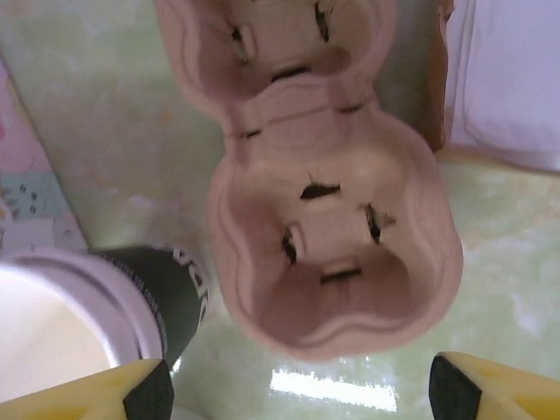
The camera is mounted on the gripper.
Operator: For this image, is point (x=346, y=149) less than 10 cm away from the camera?
Robot: No.
Operator: How long would a straight line from point (x=517, y=188) to point (x=361, y=419) be, in cm? Just the number.
Robot: 16.9
Operator: Find the distance between point (x=379, y=238) and the camera. I need it in cm. Just the number.
Robot: 20.6
Operator: Depth of point (x=111, y=216) from the viewer, in cm? Just the number.
Robot: 26.1
Operator: Need to know the nearer one: point (x=473, y=387) or point (x=517, y=188).
Robot: point (x=473, y=387)
Operator: How far away does point (x=361, y=419) sit from the point where this was shot, in cm? Just the number.
Robot: 24.2
